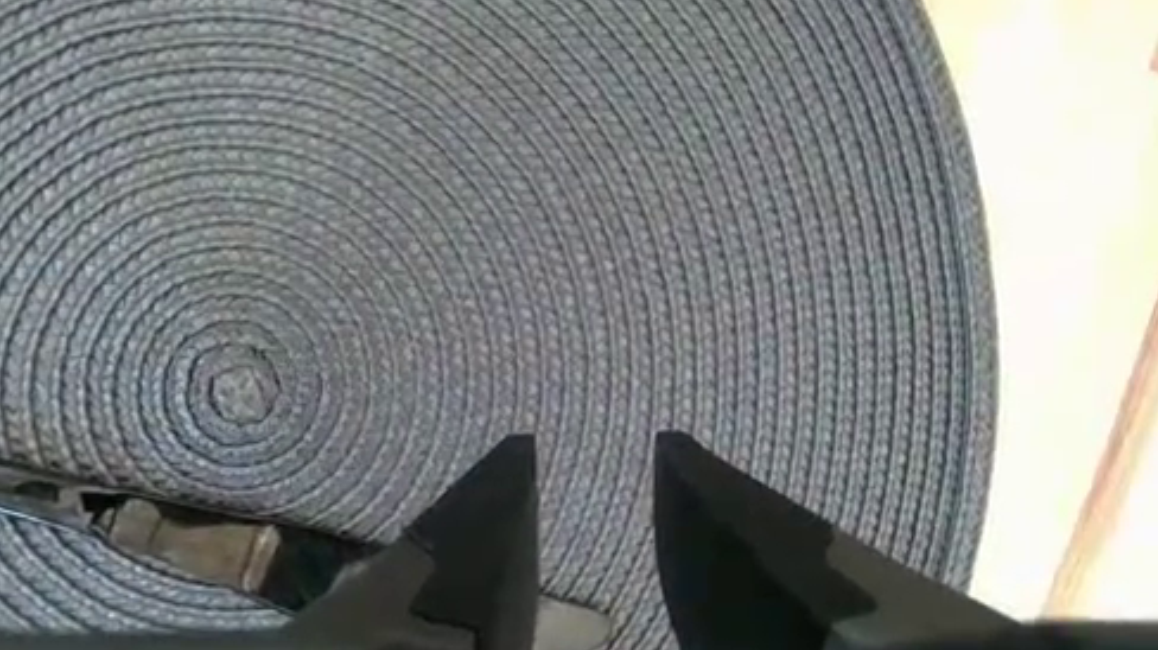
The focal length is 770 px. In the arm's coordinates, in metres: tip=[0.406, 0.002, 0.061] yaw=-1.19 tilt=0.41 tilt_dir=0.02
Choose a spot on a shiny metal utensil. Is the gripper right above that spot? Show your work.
Shiny metal utensil: pixel (276, 561)
Spot straight below the gripper: (516, 435)
Error right in the image ≈ -0.053 m
Error up in the image ≈ -0.026 m
Image right, in the arm's axes = (cos(yaw), sin(yaw)) = (cos(-1.19), sin(-1.19)) = (0.372, -0.928)
Image up, in the arm's axes = (-sin(yaw), cos(yaw)) = (0.928, 0.372)
Move = error right × image right + error up × image up = -0.053 × (0.372, -0.928) + (-0.026) × (0.928, 0.372) = (-0.044, 0.040) m
Goal = tip + move = (0.406, 0.002) + (-0.044, 0.040) = (0.362, 0.042) m
Distance to move = √((-0.044)² + 0.040²) = 0.059 m
Lined up (within 0.02 m)? 0.059 ≥ 0.02, so no
